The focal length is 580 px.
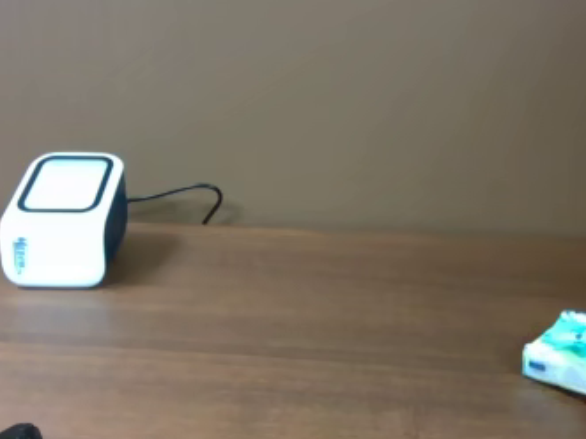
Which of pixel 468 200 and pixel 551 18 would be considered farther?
pixel 468 200

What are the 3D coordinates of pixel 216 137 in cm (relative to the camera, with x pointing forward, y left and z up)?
(61.9, 8.0, 8.7)

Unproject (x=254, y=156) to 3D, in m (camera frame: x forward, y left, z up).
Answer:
(0.625, 0.041, 0.067)

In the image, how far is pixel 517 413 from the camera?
1.204ft

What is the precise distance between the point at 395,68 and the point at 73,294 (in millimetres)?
373

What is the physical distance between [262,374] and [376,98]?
31.8 centimetres

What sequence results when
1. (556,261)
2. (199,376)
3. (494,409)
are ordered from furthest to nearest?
(556,261)
(199,376)
(494,409)

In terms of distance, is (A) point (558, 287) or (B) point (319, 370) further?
(A) point (558, 287)

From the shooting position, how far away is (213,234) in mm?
621

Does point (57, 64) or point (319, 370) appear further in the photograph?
point (57, 64)

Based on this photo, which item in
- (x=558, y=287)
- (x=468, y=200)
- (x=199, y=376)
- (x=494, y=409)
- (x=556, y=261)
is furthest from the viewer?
(x=468, y=200)

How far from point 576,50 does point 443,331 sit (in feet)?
1.054

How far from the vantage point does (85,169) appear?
0.554 meters

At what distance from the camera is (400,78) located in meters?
0.583

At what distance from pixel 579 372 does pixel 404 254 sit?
238mm

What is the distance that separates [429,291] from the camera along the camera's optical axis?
1.692 ft

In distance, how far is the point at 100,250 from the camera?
0.502 metres

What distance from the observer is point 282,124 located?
0.609m

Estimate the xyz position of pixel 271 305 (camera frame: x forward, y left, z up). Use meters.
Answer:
(0.491, 0.017, -0.074)

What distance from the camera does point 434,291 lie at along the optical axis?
516mm

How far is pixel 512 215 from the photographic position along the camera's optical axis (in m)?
0.628

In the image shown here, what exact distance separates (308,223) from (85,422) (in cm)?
34.5

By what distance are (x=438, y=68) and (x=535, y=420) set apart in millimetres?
355
